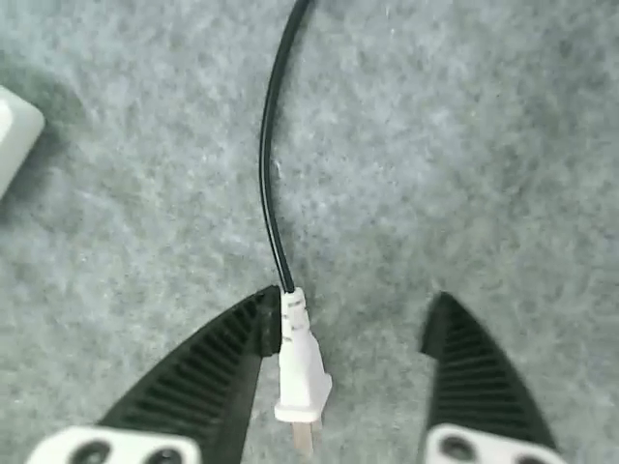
(1) What's the distance to the white two-prong plug @ [298, 372] from the camera position (cm)?
Solution: Somewhere near 13.7 cm.
(2) Judging from the image, how far is the white two-prong plug @ [298, 372] from pixel [467, 239] (cm)?
Solution: They're about 7.2 cm apart.
(3) does pixel [467, 239] exceed 10 cm in distance from the camera
Return a boolean.
Solution: true
(4) Is pixel [276, 314] nearer than 9 cm to the camera or not? Return a boolean.
Solution: false
(5) Say the depth of pixel [296, 405]. Answer in cm.
Solution: 13.7 cm.
(6) Work out how far pixel [201, 27] is from the camera's viewpoint. Answer in cm.
Solution: It's roughly 12.5 cm from the lens.
